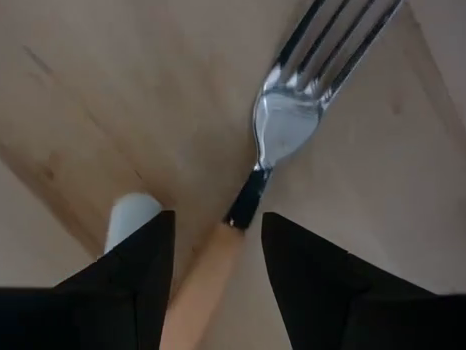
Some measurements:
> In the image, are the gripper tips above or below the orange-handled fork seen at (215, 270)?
Above.
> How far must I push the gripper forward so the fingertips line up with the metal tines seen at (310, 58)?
1.5 cm.
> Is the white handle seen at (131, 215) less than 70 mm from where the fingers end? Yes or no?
Yes.
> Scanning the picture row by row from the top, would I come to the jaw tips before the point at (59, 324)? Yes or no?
Yes.
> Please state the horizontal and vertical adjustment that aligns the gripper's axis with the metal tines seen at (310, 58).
2.7 cm right, then 5.5 cm up.
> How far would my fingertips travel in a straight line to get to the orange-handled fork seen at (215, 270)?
2.0 cm.
